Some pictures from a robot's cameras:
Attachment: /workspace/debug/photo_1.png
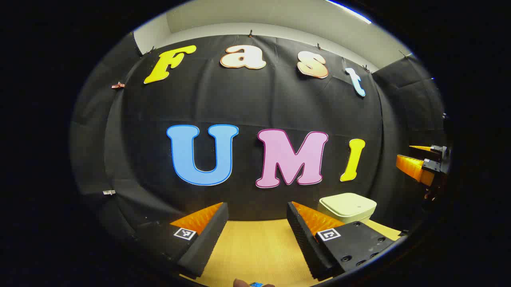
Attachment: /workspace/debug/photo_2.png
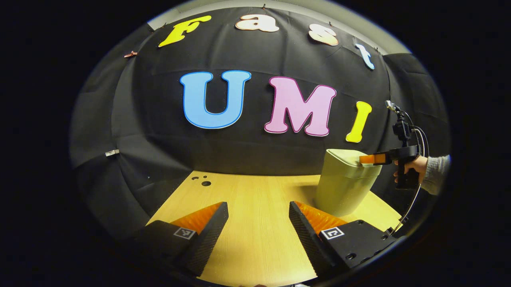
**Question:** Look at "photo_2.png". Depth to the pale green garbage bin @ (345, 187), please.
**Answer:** 325mm

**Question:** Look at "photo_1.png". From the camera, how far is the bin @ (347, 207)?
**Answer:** 309mm

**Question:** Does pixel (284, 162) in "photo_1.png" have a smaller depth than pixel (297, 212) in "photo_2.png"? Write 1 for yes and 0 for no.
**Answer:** 0

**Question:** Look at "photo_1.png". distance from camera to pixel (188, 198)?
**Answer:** 529mm

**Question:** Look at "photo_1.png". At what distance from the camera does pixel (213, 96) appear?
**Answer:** 508mm

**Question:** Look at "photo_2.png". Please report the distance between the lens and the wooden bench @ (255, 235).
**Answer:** 320mm

